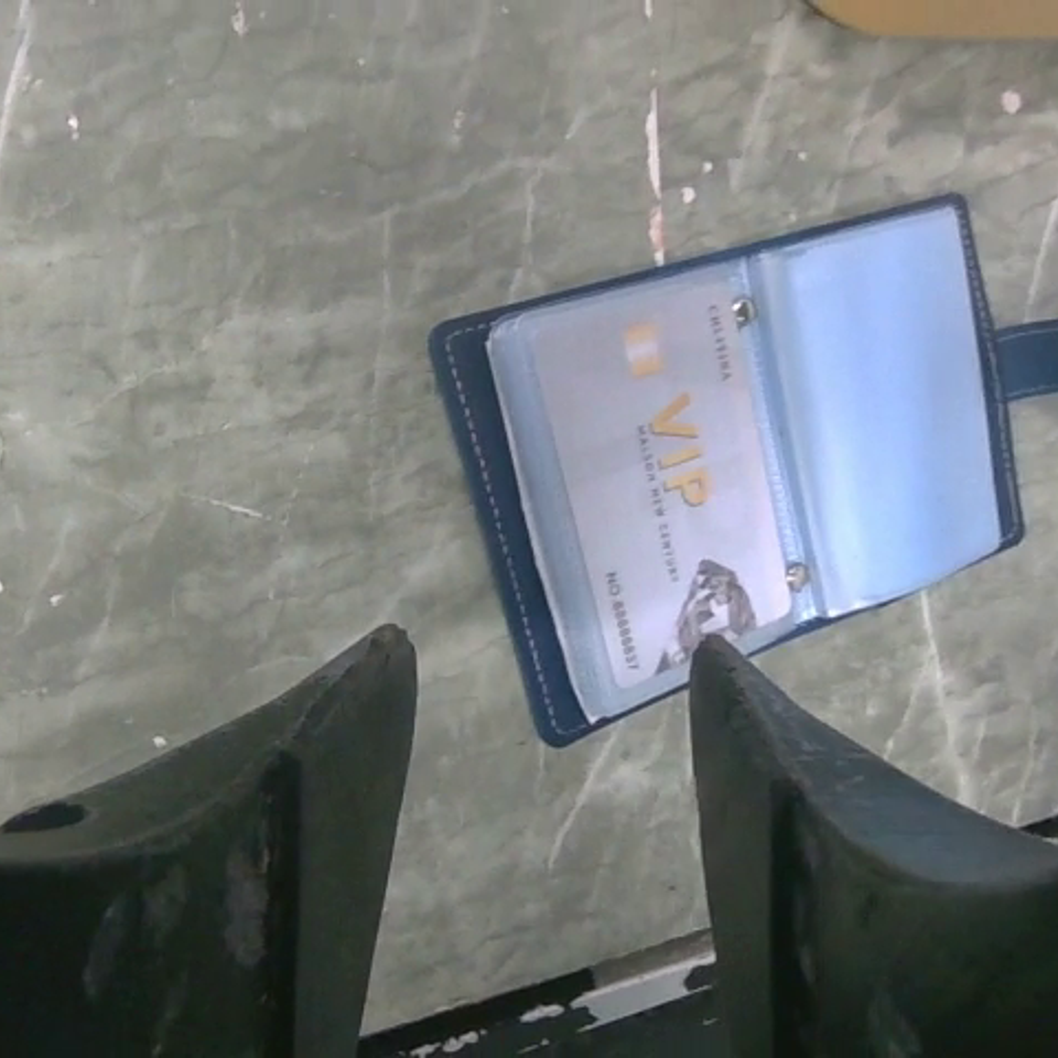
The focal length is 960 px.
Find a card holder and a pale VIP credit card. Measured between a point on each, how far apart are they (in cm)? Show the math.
Card holder: at (732, 408), depth: about 23.1 cm
Pale VIP credit card: at (642, 364), depth: about 21.9 cm
Difference in the image plane: about 2.4 cm
Depth difference = 23.1 - 21.9 = 1.2 cm
Straight-line distance = sqrt(difference in the image plane^2 + depth difference^2) = sqrt(2.4^2 + 1.2^2) = 2.7 cm
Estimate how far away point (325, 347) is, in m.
0.20
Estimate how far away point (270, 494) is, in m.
0.20
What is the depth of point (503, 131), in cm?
21.3
